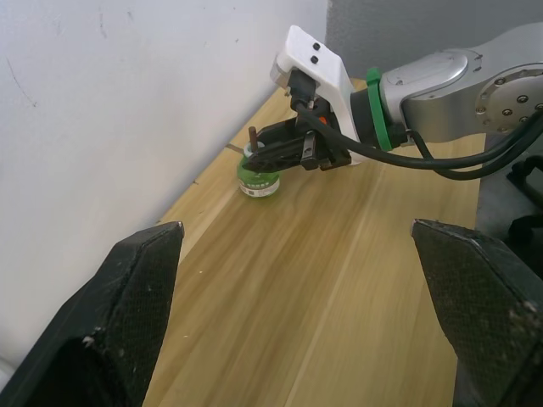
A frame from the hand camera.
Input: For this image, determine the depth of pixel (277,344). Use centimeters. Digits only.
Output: 28.8
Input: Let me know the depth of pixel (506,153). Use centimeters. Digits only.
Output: 22.8
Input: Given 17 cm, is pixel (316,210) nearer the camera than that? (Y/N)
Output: N
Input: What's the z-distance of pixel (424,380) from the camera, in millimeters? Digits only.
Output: 259
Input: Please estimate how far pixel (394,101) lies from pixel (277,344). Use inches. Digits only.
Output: 8.7
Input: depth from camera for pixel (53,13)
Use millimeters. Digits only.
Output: 257
